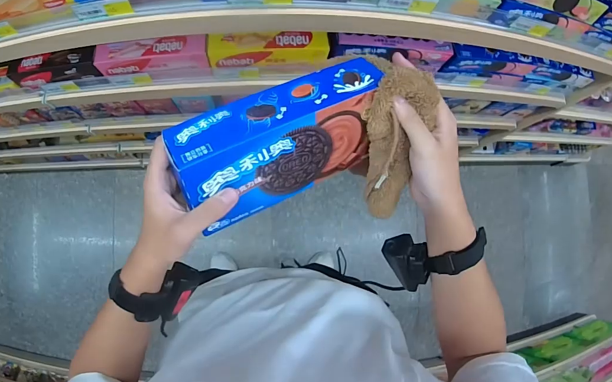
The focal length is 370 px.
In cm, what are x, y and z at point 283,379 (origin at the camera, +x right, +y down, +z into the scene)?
(-1.4, 14.5, 25.4)

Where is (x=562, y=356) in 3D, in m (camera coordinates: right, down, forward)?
(1.118, 0.708, 1.153)

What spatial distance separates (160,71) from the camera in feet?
1.836

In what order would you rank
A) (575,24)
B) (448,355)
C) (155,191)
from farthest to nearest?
(575,24), (448,355), (155,191)

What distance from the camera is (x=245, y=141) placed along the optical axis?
0.278 m

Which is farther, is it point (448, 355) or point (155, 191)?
point (448, 355)

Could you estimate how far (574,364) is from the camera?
1.075m

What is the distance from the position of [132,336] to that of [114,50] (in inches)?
17.46

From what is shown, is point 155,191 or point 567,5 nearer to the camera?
point 155,191

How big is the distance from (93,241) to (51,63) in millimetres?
983

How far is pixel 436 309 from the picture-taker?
37.7 centimetres

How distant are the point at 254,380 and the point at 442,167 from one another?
0.794ft

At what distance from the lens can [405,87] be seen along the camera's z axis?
0.978 feet

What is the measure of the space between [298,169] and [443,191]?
5.39 inches

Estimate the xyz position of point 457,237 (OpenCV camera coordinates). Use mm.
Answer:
(151, 47, 339)

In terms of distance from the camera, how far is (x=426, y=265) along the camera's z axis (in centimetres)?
37.5

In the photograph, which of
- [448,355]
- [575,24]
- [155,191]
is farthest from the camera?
[575,24]

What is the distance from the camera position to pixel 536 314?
1.558 m

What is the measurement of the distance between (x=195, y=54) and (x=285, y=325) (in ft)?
1.414

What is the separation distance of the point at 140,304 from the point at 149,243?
0.234 feet

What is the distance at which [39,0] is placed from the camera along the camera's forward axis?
0.318m

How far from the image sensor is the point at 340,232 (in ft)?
4.695
